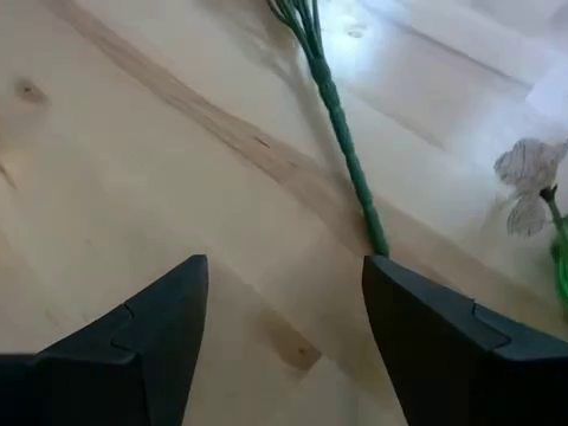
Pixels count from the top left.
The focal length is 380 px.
What's the distance between the spot at pixel <291, 174> and the loose green stem at <337, 113>? If it isn't there, say 'not visible'. 0.03 metres
